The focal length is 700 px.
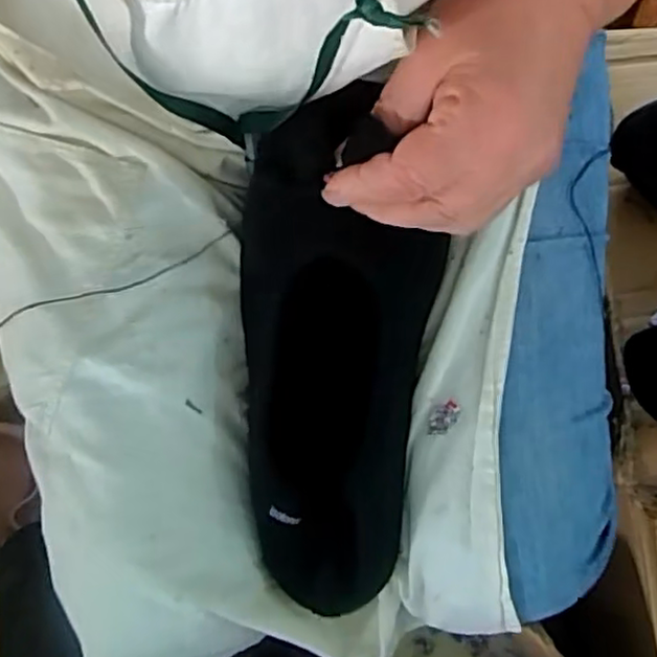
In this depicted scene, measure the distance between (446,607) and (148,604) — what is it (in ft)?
0.48

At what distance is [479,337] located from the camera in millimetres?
339

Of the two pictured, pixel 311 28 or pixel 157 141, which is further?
pixel 157 141

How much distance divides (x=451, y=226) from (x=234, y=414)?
0.470 ft

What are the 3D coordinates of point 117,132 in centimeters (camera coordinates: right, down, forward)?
(-10.6, -9.9, 35.2)

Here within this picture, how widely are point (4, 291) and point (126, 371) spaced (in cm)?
8.0

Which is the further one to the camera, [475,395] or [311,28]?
[475,395]

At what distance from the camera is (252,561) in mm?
347

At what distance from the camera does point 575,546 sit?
331mm

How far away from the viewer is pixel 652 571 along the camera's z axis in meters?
0.49

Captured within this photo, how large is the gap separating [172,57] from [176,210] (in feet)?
0.33

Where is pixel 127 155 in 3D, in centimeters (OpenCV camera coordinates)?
(-10.2, -8.8, 35.3)

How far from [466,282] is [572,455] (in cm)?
9.7

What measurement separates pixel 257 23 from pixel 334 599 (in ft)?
0.86

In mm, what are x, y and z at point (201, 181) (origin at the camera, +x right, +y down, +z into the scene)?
(-66, -76, 362)

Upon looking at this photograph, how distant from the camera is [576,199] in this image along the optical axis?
36.4 cm

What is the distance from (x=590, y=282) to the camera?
36.1 centimetres

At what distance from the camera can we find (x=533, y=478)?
325 millimetres

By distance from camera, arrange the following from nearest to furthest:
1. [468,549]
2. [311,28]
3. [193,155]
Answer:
[311,28], [468,549], [193,155]

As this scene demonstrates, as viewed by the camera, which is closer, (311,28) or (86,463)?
(311,28)

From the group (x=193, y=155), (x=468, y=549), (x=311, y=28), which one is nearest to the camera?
(x=311, y=28)

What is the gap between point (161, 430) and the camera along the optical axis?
332 millimetres

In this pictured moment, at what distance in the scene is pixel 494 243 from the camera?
0.34 metres
